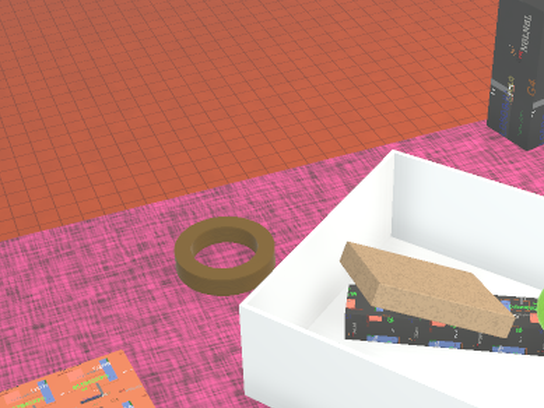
* **the spot at pixel (190, 277) camera range:** 1.231m
* **measured depth of the box at pixel (534, 60):** 1.363m
* **estimated depth of the spot at pixel (411, 376):** 0.961m
